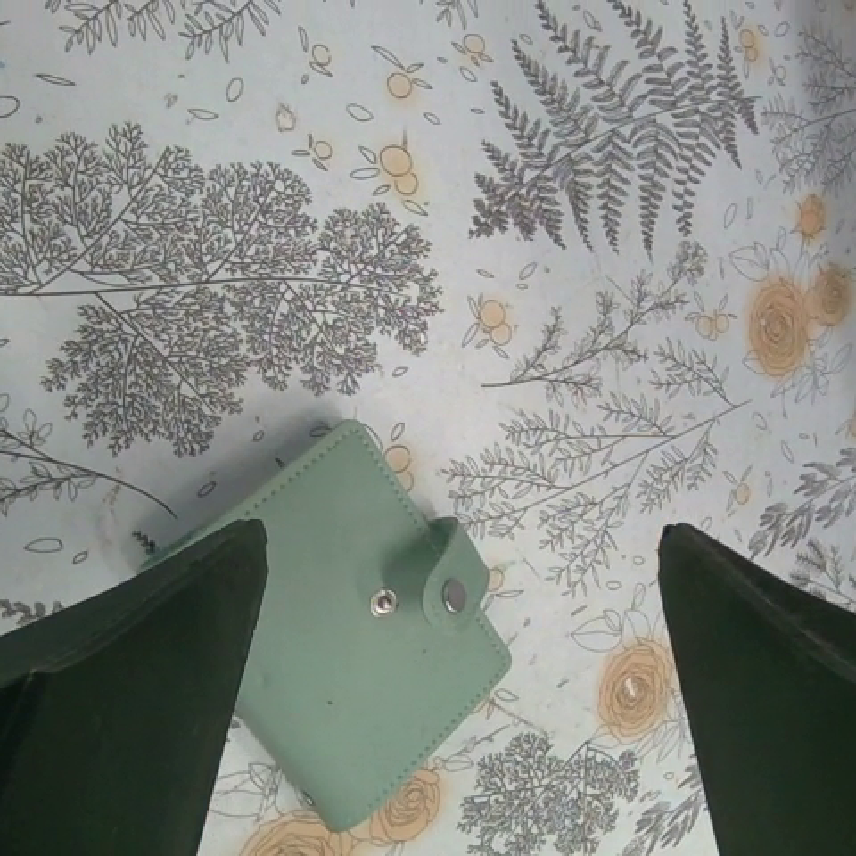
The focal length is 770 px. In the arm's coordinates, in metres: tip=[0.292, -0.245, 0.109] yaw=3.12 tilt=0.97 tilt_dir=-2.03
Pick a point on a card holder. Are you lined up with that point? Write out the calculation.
Card holder: pixel (378, 660)
Going straight down, the gripper lands at: (310, 492)
Gap right in the picture ≈ 0.022 m
Gap up in the picture ≈ -0.053 m
Picture right, in the arm's axes = (cos(yaw), sin(yaw)) = (cos(3.12), sin(3.12)) = (-1.000, 0.022)
Picture up, in the arm's axes = (-sin(yaw), cos(yaw)) = (-0.022, -1.000)
Move = gap right * picture right + gap up * picture up = 0.022 * (-1.000, 0.022) + (-0.053) * (-0.022, -1.000) = (-0.021, 0.053) m
New position = tip + move = (0.292, -0.245) + (-0.021, 0.053) = (0.271, -0.192) m
Length of the move = sqrt((-0.021)^2 + 0.053^2) = 0.057 m
Lined up (within 0.02 m)? 0.057 >= 0.02, so no
